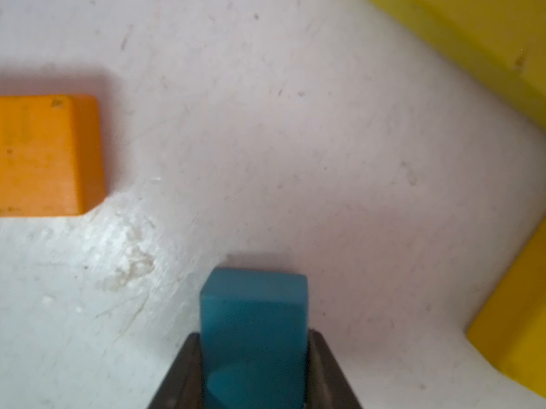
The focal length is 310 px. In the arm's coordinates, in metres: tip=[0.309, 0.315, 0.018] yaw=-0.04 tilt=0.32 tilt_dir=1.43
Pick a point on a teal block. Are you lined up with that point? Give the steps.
Teal block: pixel (255, 306)
Going straight down, the gripper lands at: (267, 350)
Error right in the image ≈ -0.003 m
Error up in the image ≈ 0.022 m
Image right, in the arm's axes = (cos(yaw), sin(yaw)) = (cos(-0.04), sin(-0.04)) = (0.999, -0.040)
Image up, in the arm's axes = (-sin(yaw), cos(yaw)) = (0.040, 0.999)
Move = error right * image right + error up * image up = -0.003 * (0.999, -0.040) + 0.022 * (0.040, 0.999) = (-0.002, 0.022) m
Target = tip + move = (0.309, 0.315) + (-0.002, 0.022) = (0.307, 0.337) m
Distance to move = sqrt((-0.002)^2 + 0.022^2) = 0.022 m
Lined up (within 0.02 m)? 0.022 >= 0.02, so no
